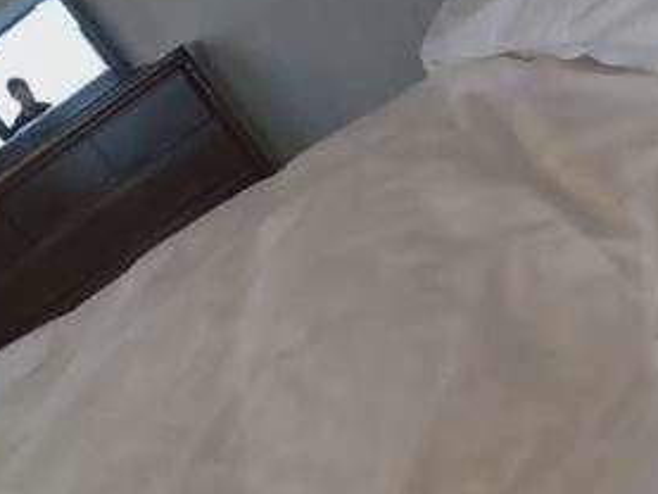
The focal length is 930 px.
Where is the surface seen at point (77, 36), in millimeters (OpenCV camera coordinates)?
(-844, -705, 3397)

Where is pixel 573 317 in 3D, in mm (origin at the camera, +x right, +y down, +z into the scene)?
(128, 37, 478)

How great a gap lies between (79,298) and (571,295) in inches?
110.61

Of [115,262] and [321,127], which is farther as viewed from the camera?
[321,127]

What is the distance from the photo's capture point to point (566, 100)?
797mm

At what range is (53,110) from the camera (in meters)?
3.447

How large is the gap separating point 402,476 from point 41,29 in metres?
3.215

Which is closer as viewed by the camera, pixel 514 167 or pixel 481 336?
pixel 481 336

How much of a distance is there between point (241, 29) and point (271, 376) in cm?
290.9

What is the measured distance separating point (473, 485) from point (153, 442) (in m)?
0.361

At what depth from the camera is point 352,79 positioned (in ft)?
11.452

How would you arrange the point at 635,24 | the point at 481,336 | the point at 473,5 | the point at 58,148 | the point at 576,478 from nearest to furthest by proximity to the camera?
the point at 576,478
the point at 481,336
the point at 635,24
the point at 473,5
the point at 58,148

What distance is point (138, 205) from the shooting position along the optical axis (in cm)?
308.8

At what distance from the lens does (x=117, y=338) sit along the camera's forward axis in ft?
3.558

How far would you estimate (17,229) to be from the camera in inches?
121.25

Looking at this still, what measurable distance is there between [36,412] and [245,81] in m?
2.557

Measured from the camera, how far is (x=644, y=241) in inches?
19.10

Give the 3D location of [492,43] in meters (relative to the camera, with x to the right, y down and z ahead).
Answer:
(0.199, -0.243, 1.136)

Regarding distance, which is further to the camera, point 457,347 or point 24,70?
point 24,70

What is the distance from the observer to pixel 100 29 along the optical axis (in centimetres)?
341.0

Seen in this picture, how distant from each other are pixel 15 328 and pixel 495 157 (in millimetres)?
2667

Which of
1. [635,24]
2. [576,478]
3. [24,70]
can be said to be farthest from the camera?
[24,70]

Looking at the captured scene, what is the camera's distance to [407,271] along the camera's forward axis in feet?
2.179
